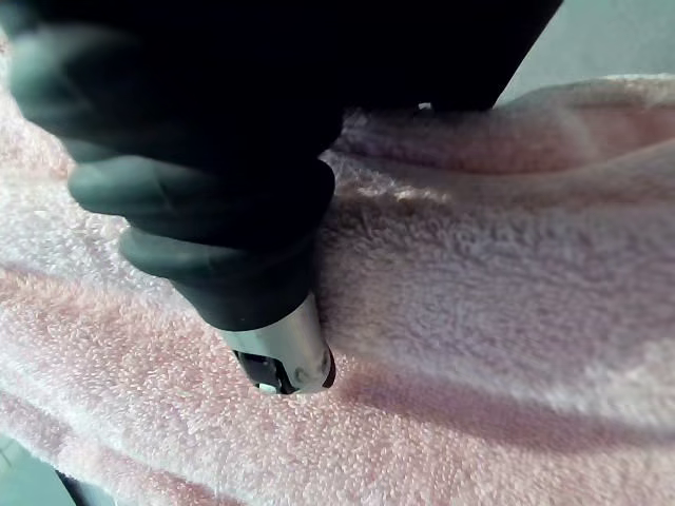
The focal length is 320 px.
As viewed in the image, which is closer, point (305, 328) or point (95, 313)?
point (305, 328)

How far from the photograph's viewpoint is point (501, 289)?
0.300 feet

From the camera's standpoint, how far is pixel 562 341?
88 mm

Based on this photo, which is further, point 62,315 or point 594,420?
point 62,315

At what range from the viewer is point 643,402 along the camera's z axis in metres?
0.083

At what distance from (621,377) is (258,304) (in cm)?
9.9

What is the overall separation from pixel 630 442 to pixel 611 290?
4.9cm

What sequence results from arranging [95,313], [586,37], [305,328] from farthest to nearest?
[95,313] → [586,37] → [305,328]

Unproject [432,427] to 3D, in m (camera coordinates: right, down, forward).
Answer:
(0.036, 0.057, 0.111)

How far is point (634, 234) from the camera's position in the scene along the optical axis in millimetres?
82

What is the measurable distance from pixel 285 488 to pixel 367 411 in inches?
1.84

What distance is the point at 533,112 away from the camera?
9.1 cm

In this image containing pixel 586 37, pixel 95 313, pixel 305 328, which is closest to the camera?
pixel 305 328

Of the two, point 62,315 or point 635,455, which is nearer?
point 635,455

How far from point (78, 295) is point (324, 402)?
10.5cm

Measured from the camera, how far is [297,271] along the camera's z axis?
0.235 ft

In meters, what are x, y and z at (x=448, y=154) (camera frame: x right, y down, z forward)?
(0.034, -0.031, 0.090)

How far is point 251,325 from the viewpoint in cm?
7.3

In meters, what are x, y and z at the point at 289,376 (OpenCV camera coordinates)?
(-0.011, 0.029, 0.083)

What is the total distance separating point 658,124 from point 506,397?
0.089 metres

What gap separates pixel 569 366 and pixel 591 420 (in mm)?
20

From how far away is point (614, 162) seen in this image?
0.283 feet

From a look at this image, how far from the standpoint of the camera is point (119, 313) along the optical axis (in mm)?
125
